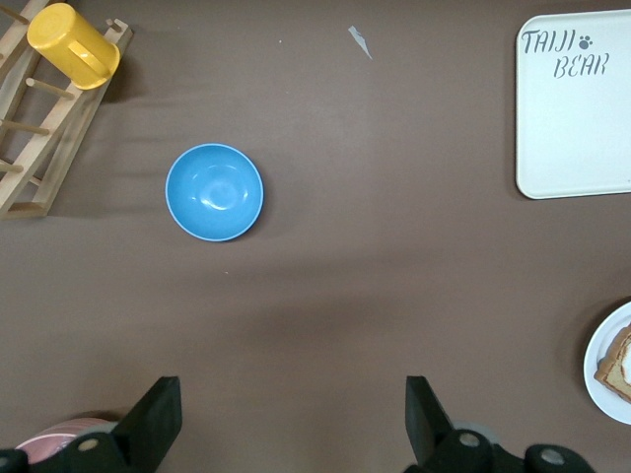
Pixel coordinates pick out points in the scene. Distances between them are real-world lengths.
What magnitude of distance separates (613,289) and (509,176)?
261mm

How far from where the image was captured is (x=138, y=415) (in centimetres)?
11.9

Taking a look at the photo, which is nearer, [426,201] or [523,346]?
[426,201]

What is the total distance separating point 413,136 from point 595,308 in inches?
16.35

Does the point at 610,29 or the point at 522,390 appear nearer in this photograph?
the point at 610,29

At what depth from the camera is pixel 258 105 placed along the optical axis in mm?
560

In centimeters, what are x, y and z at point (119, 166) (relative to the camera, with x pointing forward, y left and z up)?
(56.6, 29.7, 11.2)

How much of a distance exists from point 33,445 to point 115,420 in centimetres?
10.8

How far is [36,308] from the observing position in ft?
1.947

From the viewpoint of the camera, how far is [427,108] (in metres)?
0.568

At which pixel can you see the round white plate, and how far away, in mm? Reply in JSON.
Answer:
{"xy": [595, 353], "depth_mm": 613}

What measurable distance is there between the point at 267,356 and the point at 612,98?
2.179 ft

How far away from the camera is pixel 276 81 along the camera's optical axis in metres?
0.556

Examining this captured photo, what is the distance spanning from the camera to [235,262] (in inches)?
23.33

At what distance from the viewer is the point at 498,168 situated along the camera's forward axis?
584 mm

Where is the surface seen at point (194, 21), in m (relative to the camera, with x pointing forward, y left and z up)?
(0.540, 0.177, 0.314)

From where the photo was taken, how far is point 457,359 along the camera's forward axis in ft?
2.057

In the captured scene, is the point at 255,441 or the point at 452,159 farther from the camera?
the point at 255,441
